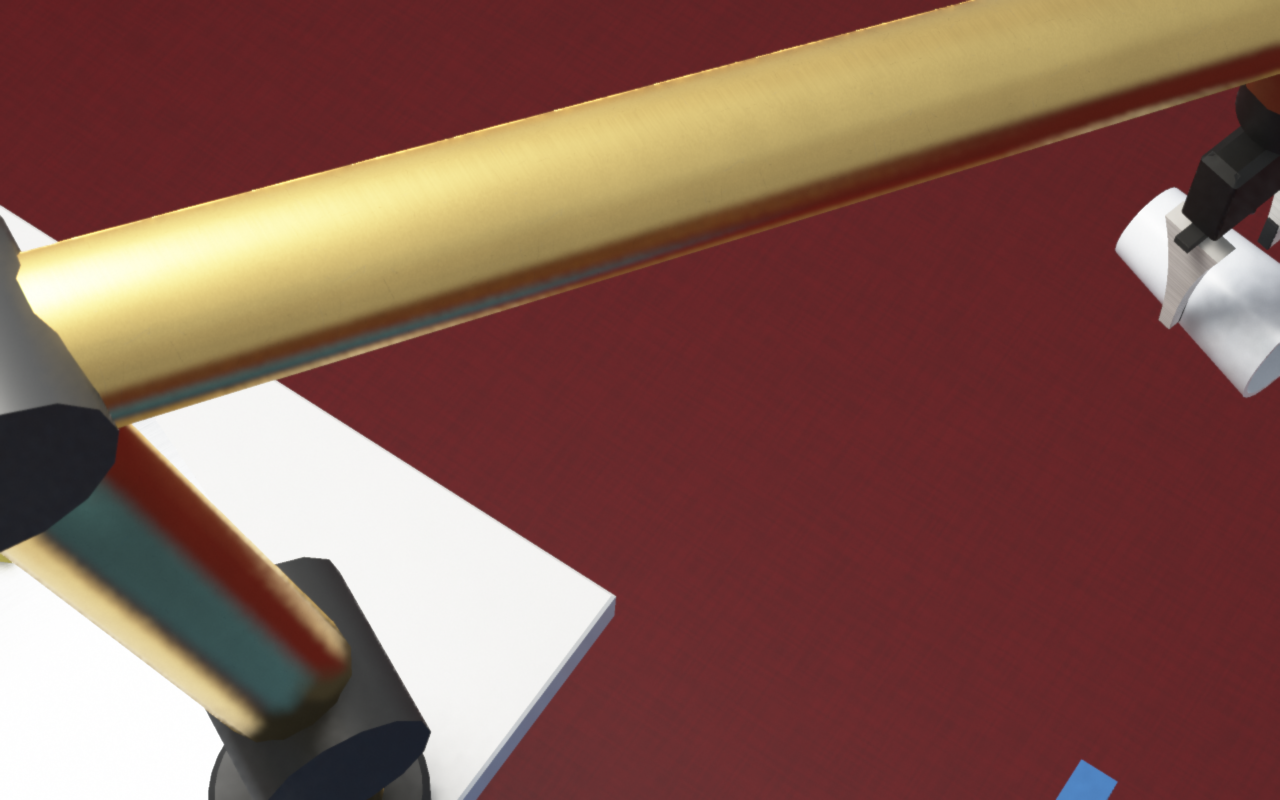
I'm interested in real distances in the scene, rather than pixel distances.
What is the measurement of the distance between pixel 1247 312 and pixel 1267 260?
36mm

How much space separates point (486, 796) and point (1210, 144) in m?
0.958

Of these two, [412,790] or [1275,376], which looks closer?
[412,790]

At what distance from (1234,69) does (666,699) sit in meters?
1.254

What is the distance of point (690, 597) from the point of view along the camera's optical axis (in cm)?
237.2

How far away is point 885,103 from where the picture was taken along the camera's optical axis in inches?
41.40

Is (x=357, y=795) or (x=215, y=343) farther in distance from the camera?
(x=357, y=795)

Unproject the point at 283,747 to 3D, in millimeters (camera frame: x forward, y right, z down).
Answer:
(1213, -159, 155)

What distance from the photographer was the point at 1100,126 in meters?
1.138

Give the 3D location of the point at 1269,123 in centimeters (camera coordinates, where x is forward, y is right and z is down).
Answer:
(129.2, 29.9, -13.1)

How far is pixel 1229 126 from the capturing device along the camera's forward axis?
263.7cm

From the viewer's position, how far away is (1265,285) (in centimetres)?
143.1

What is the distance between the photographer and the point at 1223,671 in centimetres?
236.1

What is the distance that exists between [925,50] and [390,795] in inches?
20.26

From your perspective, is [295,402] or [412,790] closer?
[412,790]

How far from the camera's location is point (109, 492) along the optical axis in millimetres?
956

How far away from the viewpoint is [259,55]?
262.7cm
